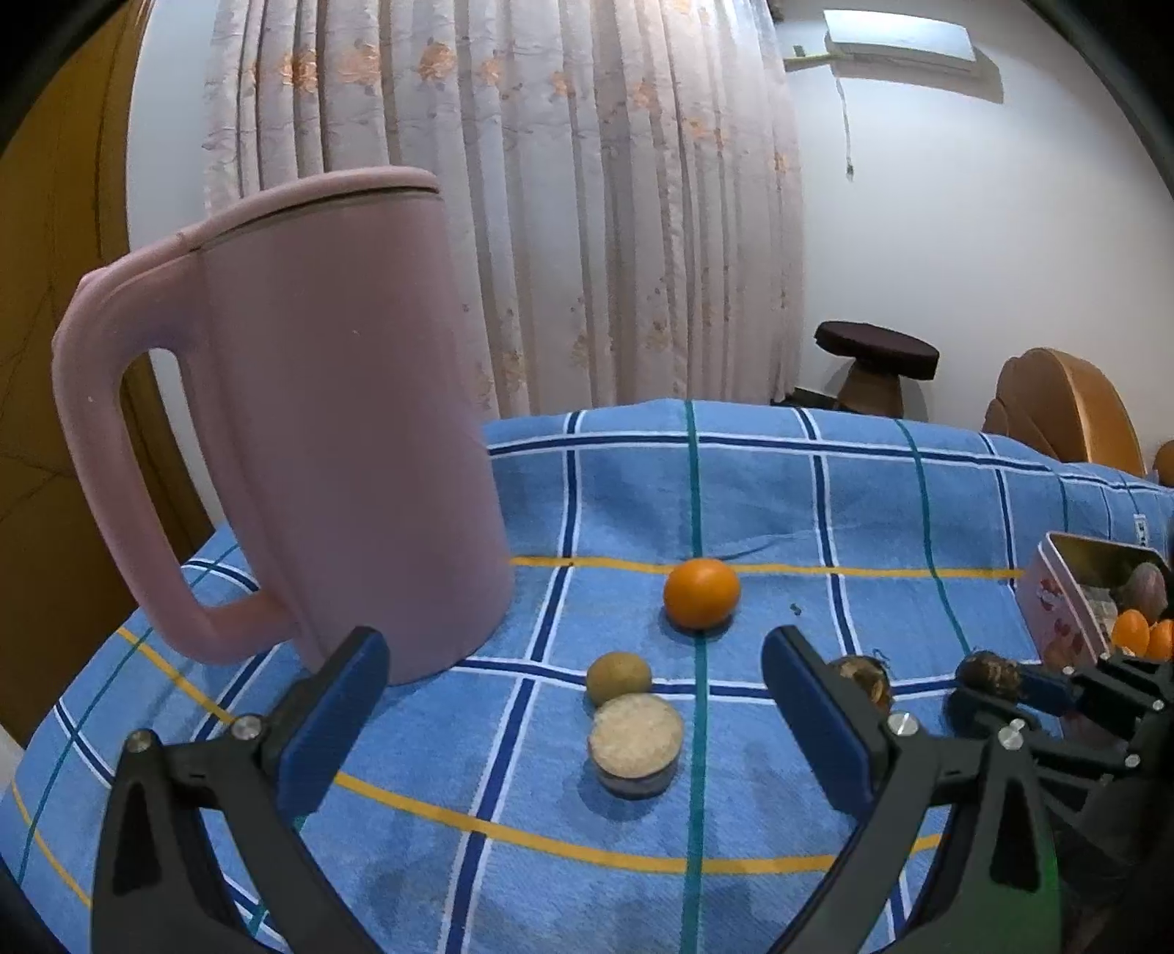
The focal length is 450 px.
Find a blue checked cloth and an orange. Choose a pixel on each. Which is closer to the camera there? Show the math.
Blue checked cloth: pixel (467, 826), depth ≈ 12.7 cm
Orange: pixel (703, 591), depth ≈ 19.9 cm
Comparison: 12.7 < 19.9
Closer to the camera: blue checked cloth
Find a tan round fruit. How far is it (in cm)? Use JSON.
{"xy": [617, 674], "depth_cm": 17.0}
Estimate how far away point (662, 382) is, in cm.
127.3
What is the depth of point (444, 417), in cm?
16.9
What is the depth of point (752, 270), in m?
1.624
